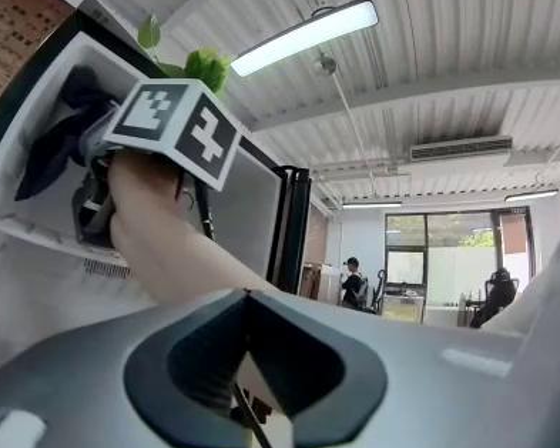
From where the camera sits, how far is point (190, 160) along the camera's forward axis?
14.2 centimetres

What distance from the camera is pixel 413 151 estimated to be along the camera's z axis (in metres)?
2.708

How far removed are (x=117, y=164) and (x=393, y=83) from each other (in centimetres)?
258.0

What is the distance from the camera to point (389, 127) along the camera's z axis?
99.58 inches

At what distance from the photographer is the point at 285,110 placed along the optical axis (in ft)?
8.170

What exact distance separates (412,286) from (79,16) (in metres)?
5.026

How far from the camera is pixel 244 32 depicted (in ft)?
4.669

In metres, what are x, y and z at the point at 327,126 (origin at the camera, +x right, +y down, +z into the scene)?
(0.648, -1.258, 2.649)

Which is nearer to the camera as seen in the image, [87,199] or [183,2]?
[87,199]

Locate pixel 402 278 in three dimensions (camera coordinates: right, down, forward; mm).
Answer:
(2413, 1124, 4117)

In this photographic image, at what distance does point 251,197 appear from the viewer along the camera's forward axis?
41.5 centimetres

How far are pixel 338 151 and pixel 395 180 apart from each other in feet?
4.157

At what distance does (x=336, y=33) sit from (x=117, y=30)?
5.012 ft

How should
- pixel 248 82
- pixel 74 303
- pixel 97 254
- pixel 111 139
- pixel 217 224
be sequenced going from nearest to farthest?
pixel 111 139, pixel 97 254, pixel 74 303, pixel 217 224, pixel 248 82

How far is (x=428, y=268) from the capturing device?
3930 mm

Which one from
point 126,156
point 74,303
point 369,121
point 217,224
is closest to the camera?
point 126,156

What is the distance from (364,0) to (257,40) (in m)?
1.050

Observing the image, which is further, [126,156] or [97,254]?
[97,254]

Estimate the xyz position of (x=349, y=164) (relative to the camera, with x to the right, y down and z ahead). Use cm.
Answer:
(119.9, -96.8, 353.2)

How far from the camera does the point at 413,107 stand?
211.4 centimetres

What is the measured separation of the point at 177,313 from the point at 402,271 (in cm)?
484.6

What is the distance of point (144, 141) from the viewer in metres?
0.122

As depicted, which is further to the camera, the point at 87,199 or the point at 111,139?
the point at 87,199
